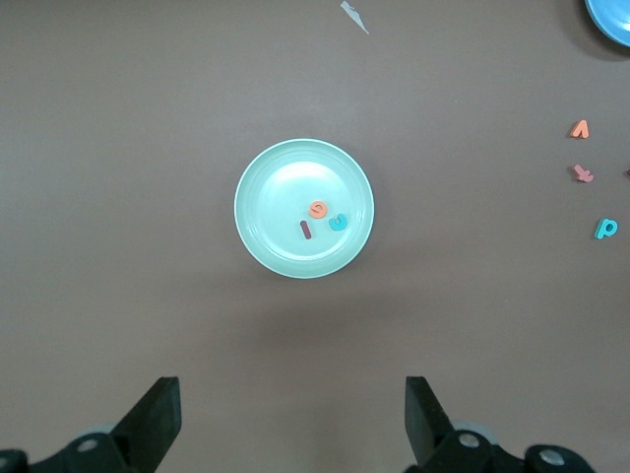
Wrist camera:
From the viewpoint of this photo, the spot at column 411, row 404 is fourteen centimetres away.
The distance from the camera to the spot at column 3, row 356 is fifty-nine centimetres.
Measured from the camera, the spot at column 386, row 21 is fifty-two centimetres away.
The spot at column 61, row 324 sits fifty-eight centimetres from the camera.
